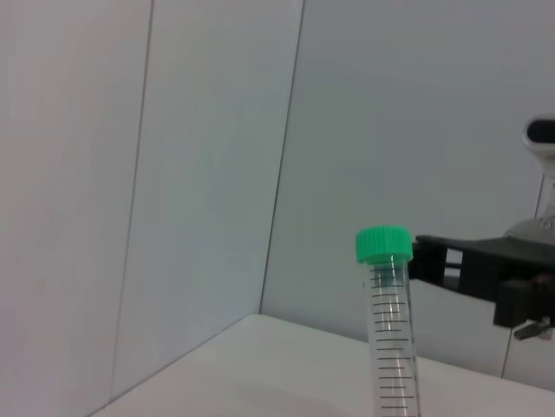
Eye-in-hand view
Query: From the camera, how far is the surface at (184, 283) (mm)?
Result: roughly 656 mm
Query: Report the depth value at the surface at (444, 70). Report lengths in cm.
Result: roughly 80.5 cm
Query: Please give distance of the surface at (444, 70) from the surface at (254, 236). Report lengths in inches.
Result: roughly 15.2 in
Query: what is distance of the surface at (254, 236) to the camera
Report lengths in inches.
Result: roughly 33.3 in
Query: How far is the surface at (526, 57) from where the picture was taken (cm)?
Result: roughly 76.8 cm
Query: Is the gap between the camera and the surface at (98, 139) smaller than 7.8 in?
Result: no
